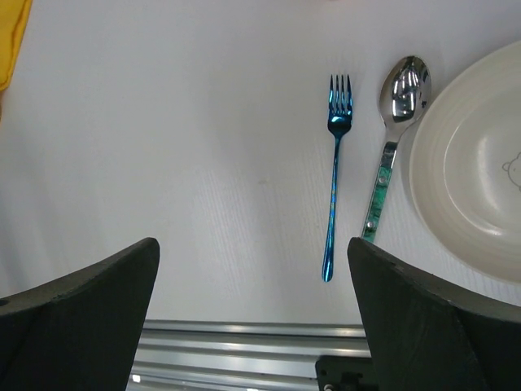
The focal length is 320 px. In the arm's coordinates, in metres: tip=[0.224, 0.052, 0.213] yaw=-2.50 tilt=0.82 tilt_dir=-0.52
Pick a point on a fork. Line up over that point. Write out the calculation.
Fork: pixel (334, 179)
Spot straight below the gripper: (329, 193)
Gap right in the picture ≈ 0.005 m
Gap up in the picture ≈ 0.015 m
Picture right, in the arm's axes = (cos(yaw), sin(yaw)) = (cos(-2.50), sin(-2.50)) = (-0.801, -0.598)
Picture up, in the arm's axes = (-sin(yaw), cos(yaw)) = (0.598, -0.801)
Move = gap right × picture right + gap up × picture up = 0.005 × (-0.801, -0.598) + 0.015 × (0.598, -0.801) = (0.005, -0.015) m
Goal = tip + move = (0.224, 0.052) + (0.005, -0.015) = (0.229, 0.037) m
Length of the move = √(0.005² + (-0.015)²) = 0.016 m
Lined up before the move (within 0.02 m)? 0.016 < 0.02, so yes
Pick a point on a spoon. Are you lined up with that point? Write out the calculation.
Spoon: pixel (391, 138)
Spot straight below the gripper: (329, 193)
Gap right in the picture ≈ 0.058 m
Gap up in the picture ≈ 0.056 m
Picture right, in the arm's axes = (cos(yaw), sin(yaw)) = (cos(-2.50), sin(-2.50)) = (-0.801, -0.598)
Picture up, in the arm's axes = (-sin(yaw), cos(yaw)) = (0.598, -0.801)
Move = gap right × picture right + gap up × picture up = 0.058 × (-0.801, -0.598) + 0.056 × (0.598, -0.801) = (-0.013, -0.080) m
Goal = tip + move = (0.224, 0.052) + (-0.013, -0.080) = (0.211, -0.028) m
Length of the move = √((-0.013)² + (-0.080)²) = 0.081 m
Lined up (within 0.02 m)? 0.081 ≥ 0.02, so no
